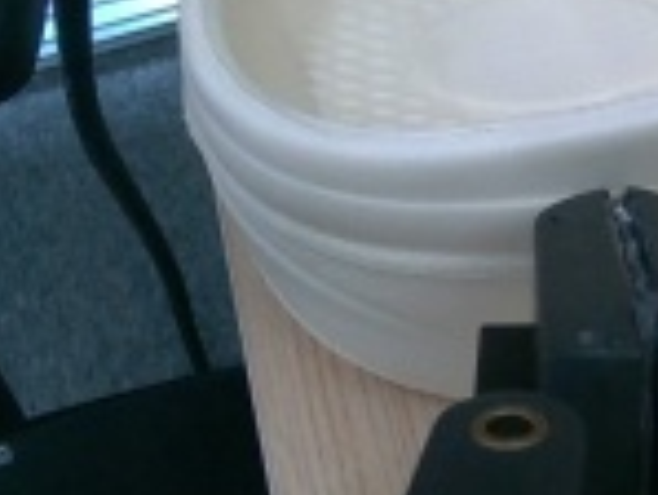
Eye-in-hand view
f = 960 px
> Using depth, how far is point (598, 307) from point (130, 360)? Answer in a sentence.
Measured in 3D, the distance from point (598, 307) to point (130, 360) is 34.7 in.
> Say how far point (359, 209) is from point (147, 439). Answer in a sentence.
Measured in 3D, the distance from point (359, 209) to point (147, 439) is 6.2 in.
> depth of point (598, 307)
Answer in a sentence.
The estimated depth of point (598, 307) from the camera is 3.1 in.
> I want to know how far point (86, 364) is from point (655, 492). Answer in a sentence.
The direct distance between point (86, 364) and point (655, 492) works out to 35.6 in.
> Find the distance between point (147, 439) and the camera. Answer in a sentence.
Point (147, 439) appears at a camera distance of 9.7 in.
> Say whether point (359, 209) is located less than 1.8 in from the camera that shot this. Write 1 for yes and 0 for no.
0
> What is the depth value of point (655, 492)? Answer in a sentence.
Measured from the camera, point (655, 492) is 3.0 in away.
